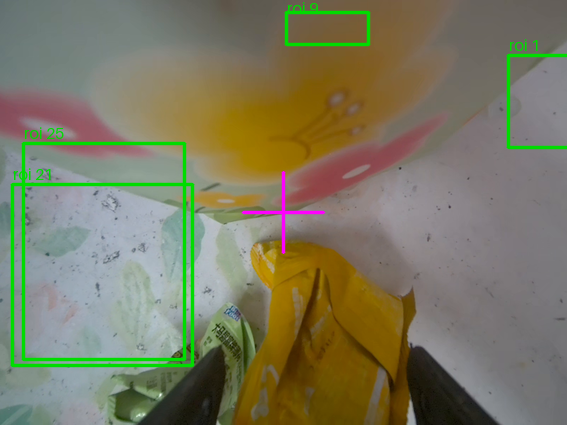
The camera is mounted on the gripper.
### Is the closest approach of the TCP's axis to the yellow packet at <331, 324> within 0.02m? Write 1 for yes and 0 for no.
1

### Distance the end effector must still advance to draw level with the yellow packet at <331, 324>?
The forward distance from the fingertips along the tool axis to the yellow packet at <331, 324> is 0.02m.

